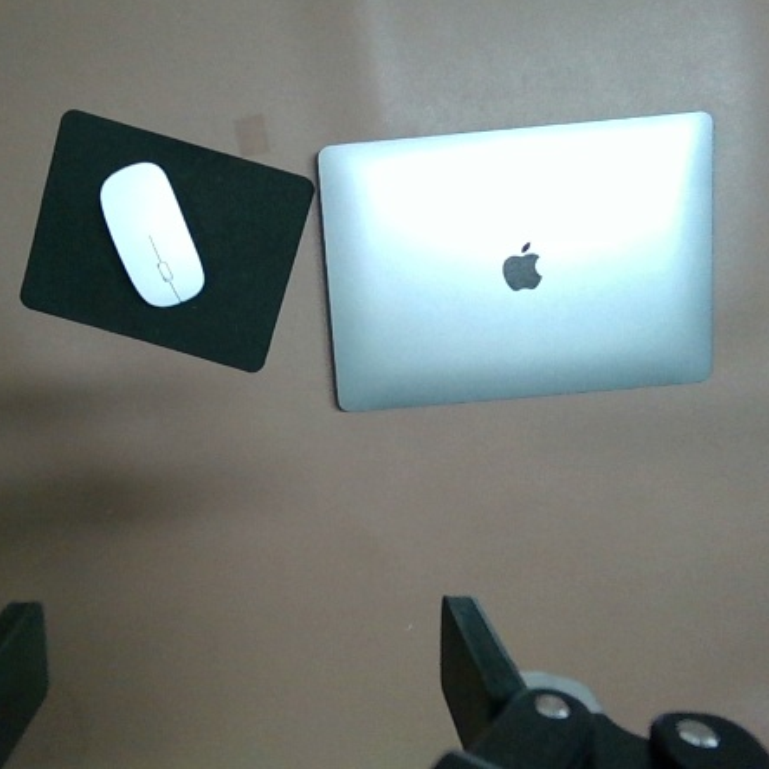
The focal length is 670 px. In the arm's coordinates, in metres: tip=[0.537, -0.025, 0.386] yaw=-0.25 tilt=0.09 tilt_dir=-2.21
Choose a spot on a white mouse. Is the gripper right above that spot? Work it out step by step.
White mouse: at (142, 215)
Going straight down, the gripper lands at: (293, 353)
Gap right in the picture ~ -0.113 m
Gap up in the picture ~ 0.111 m
Picture right, in the arm's axes = (cos(yaw), sin(yaw)) = (cos(-0.25), sin(-0.25)) = (0.969, -0.247)
Picture up, in the arm's axes = (-sin(yaw), cos(yaw)) = (0.247, 0.969)
Move = gap right * picture right + gap up * picture up = -0.113 * (0.969, -0.247) + 0.111 * (0.247, 0.969) = (-0.082, 0.135) m
Target = tip + move = (0.537, -0.025) + (-0.082, 0.135) = (0.455, 0.110) m
Distance to move = sqrt((-0.082)**2 + 0.135**2) = 0.158 m
Lined up (within 0.02 m)? 0.158 >= 0.02, so no
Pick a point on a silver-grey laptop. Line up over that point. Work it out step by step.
Silver-grey laptop: at (523, 262)
Going straight down, the gripper lands at: (293, 353)
Gap right in the picture ~ 0.182 m
Gap up in the picture ~ 0.071 m
Picture right, in the arm's axes = (cos(yaw), sin(yaw)) = (cos(-0.25), sin(-0.25)) = (0.969, -0.247)
Picture up, in the arm's axes = (-sin(yaw), cos(yaw)) = (0.247, 0.969)
Move = gap right * picture right + gap up * picture up = 0.182 * (0.969, -0.247) + 0.071 * (0.247, 0.969) = (0.194, 0.024) m
Target = tip + move = (0.537, -0.025) + (0.194, 0.024) = (0.731, -0.001) m
Distance to move = sqrt(0.194**2 + 0.024**2) = 0.195 m
Already lined up (within 0.02 m)? 0.195 >= 0.02, so no
